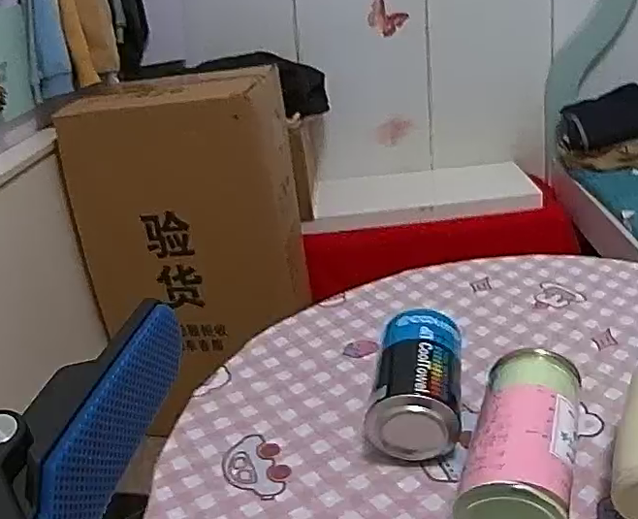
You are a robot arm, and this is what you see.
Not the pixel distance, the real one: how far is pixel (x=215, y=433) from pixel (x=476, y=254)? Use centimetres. Around 121.1 cm, point to point.
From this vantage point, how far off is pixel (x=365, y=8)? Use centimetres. Approximately 165.5 cm.
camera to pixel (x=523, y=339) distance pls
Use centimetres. Close to 51.8 cm.
